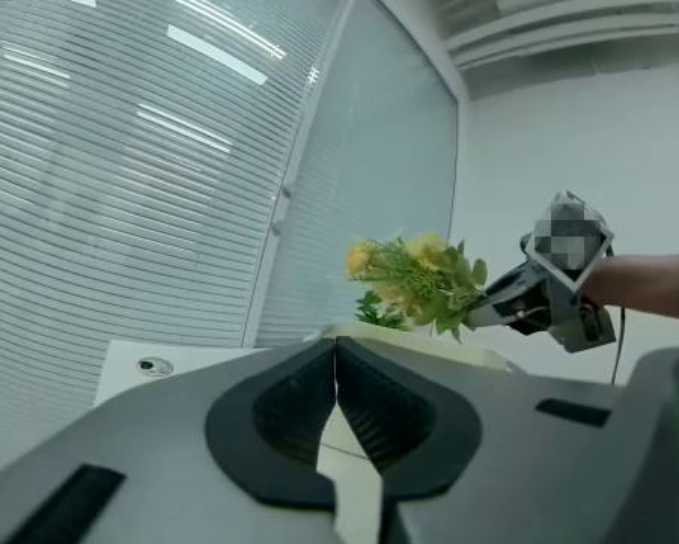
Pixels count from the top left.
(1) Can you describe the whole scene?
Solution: The view looks past a gripper's dark ribbed jaws toward a white tabletop in a room with glass panels and a white wall. On the right, an arm reaches in with a hand-held device that is gripping a bunch of yellow flowers with green leaves. Bright ceiling lights are reflected in the glass on the left.
(2) By how much does the camera's distance to pixel [499, 217] exceed its distance to pixel [258, 291] (m)? No need to be exact.
Solution: 0.64 m
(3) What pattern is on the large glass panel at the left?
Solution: Thin horizontal stripes
(4) How far from the camera would you say pixel [467, 202] is (m)? No need to be exact.
Solution: 1.35 m
(5) How far is the point near [416, 275] from where the picture was taken (m)? No need to be exact.
Solution: 0.27 m
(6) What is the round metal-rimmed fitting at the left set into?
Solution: It is set into the white tabletop.
